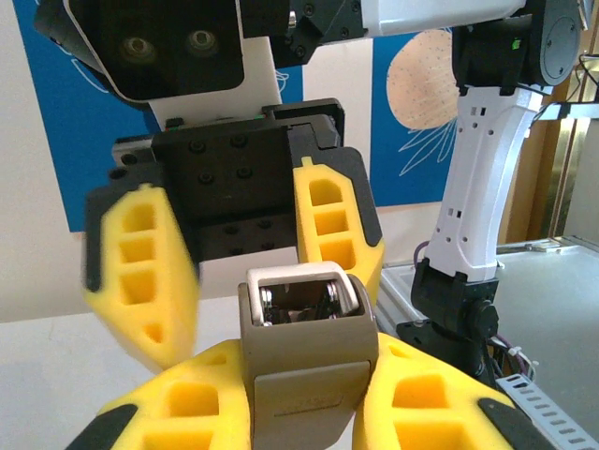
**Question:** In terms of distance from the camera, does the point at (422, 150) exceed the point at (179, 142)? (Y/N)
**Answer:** Y

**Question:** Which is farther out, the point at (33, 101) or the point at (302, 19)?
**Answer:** the point at (33, 101)

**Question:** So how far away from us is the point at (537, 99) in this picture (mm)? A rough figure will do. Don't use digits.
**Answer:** three hundred forty-five millimetres

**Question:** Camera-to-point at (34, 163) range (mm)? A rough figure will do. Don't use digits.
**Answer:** five hundred ninety-eight millimetres

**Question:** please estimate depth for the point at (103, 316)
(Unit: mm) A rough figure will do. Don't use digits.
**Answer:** one hundred eight millimetres

